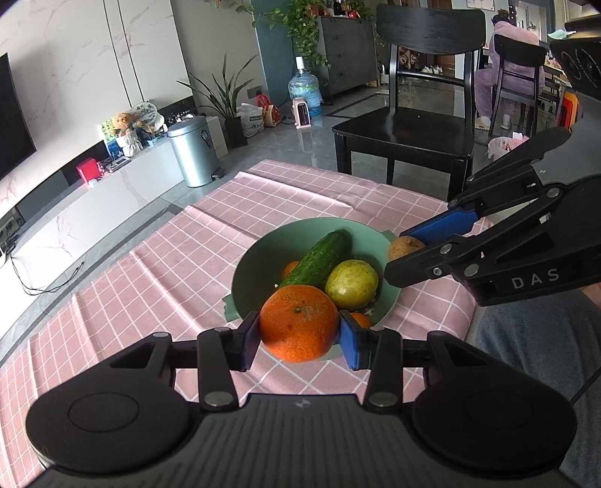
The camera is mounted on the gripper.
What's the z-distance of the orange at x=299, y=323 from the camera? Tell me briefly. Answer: About 13.1 cm.
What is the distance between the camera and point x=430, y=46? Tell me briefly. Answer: That's 67.9 cm.
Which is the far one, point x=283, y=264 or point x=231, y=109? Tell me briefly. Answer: It's point x=231, y=109.
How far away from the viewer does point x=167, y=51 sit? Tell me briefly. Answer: Estimated at 141.9 cm.
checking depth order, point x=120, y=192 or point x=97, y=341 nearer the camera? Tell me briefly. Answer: Going with point x=97, y=341.
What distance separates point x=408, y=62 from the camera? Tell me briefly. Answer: 361.3 cm, roughly.
